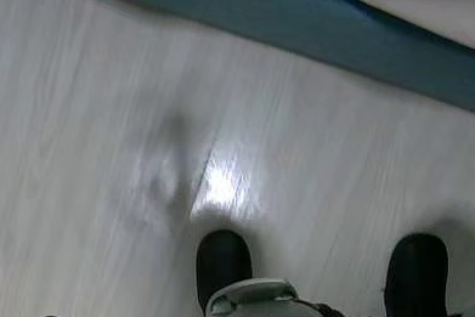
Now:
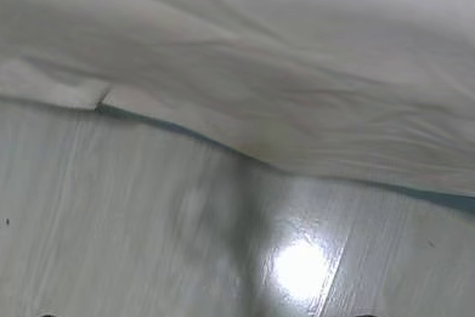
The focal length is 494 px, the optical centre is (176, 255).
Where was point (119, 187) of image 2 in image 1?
out of view
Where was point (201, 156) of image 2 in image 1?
[70, 7]
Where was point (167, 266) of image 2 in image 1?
[38, 134]
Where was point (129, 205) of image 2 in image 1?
out of view
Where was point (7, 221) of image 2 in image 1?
out of view
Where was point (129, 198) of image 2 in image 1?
out of view
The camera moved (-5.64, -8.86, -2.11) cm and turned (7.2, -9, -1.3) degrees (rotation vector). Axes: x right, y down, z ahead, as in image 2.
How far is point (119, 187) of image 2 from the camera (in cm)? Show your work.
In image 1: out of view, so can't triangulate
Depth ≈ 66.6 cm
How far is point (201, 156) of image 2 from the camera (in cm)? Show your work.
In image 1: (70, 7)
Lens distortion: small
Without the rotation = (70, 7) rotated by (-7.2, 9, 1.3) degrees = (157, 83)
Shift in y = 83 − 156 = -73 px
Pixels from centre = 83 − 255 = -172 px
Depth = (focal length × move down − pixels from centre × move ahead) ÷ shift = (494 × (-8.86) − (-172) × (-2.11)) ÷ (-73) = (-4376.84 − 362.92) ÷ (-73) = -4739.76 ÷ (-73) = 64.9 cm
